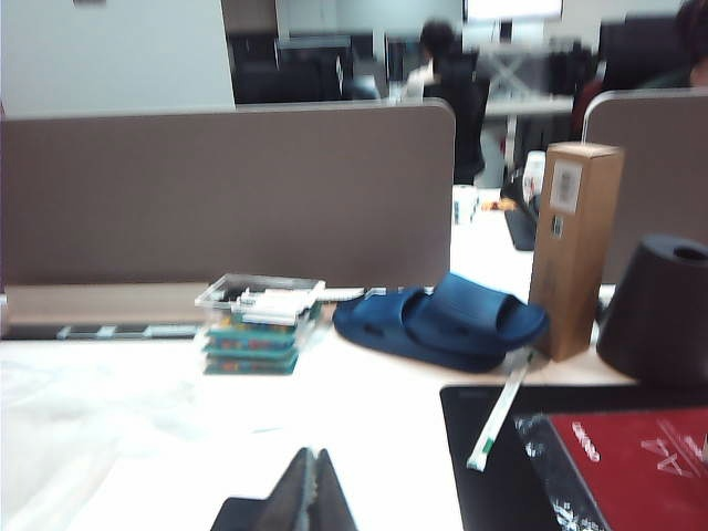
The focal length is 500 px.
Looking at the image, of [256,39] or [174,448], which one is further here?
[256,39]

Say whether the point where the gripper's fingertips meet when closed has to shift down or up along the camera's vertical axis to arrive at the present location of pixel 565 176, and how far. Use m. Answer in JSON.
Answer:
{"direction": "up", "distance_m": 0.146}

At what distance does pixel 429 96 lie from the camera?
3.191 m

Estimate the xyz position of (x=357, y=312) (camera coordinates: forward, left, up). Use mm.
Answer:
(772, 4, -75)

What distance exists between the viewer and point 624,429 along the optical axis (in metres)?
0.569

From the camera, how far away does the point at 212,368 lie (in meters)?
0.724

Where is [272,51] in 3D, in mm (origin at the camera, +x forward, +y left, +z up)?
(4366, 758, 1836)

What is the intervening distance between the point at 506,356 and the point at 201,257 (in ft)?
1.749

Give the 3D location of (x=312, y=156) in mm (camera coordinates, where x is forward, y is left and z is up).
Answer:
(798, 76, 170)

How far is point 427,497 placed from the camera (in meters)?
0.504

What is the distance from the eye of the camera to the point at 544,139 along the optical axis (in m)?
3.875

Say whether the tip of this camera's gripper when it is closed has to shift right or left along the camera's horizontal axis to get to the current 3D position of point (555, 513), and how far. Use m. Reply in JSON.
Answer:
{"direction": "right", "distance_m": 0.192}

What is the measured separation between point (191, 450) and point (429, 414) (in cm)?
28.2

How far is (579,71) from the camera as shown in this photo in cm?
384.1

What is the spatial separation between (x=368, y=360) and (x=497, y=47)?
356.7 centimetres

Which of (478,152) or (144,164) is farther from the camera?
(478,152)

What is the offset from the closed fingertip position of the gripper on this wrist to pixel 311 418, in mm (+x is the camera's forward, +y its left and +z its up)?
(524, 51, -153)

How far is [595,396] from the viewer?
62.7 cm

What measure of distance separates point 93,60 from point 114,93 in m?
0.148

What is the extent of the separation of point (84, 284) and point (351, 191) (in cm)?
50.6

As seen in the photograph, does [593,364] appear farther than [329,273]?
No

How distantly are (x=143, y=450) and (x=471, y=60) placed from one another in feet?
10.212

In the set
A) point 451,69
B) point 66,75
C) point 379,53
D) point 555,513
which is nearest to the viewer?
point 555,513

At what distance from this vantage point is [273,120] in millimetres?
776

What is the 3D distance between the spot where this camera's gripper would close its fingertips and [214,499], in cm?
48.5

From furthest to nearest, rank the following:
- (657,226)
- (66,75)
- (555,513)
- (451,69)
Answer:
(451,69)
(66,75)
(657,226)
(555,513)

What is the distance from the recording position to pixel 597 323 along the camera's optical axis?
0.767 meters
